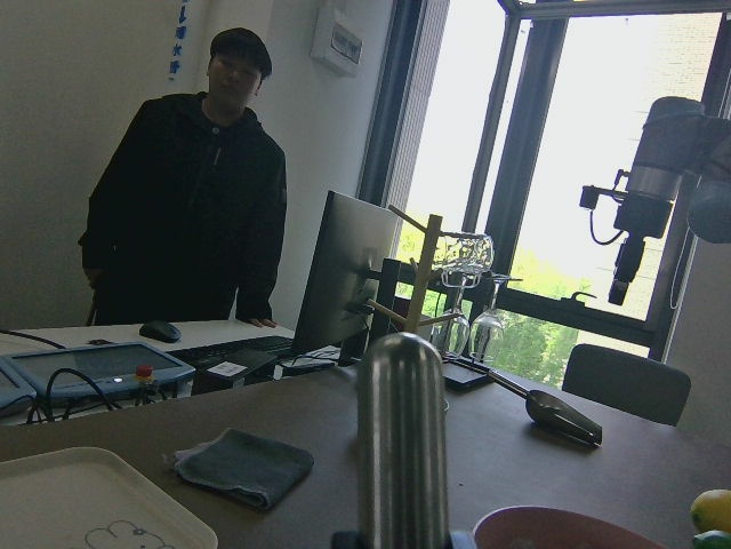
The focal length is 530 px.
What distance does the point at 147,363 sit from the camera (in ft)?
3.546

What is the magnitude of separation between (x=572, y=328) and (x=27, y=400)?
2.439 metres

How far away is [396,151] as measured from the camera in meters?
3.180

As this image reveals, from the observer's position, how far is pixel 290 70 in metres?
2.482

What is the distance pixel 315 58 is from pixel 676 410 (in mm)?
2178

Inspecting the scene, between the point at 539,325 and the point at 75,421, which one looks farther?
the point at 539,325

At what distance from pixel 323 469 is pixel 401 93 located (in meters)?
2.820

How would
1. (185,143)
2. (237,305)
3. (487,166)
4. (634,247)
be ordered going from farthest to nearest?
(237,305) > (185,143) > (487,166) > (634,247)

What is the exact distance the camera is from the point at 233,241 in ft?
5.605

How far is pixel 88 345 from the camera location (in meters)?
1.115

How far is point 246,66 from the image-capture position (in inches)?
60.76

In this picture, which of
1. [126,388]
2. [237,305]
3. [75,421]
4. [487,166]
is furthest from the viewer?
[237,305]

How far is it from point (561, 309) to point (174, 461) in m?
2.416

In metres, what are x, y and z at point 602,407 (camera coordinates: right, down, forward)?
(0.537, 0.295, 1.207)

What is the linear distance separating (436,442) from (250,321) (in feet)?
5.582

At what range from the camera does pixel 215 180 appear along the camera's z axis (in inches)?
64.32

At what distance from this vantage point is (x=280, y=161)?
1.776 meters

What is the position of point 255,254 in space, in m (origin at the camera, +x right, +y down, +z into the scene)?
(-0.365, -0.076, 1.753)

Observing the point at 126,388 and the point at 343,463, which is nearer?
the point at 343,463

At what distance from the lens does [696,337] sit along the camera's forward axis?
2.061 meters

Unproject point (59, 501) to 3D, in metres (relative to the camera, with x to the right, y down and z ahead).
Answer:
(-0.273, 0.200, 0.472)

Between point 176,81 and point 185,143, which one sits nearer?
point 185,143

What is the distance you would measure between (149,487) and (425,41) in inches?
124.95
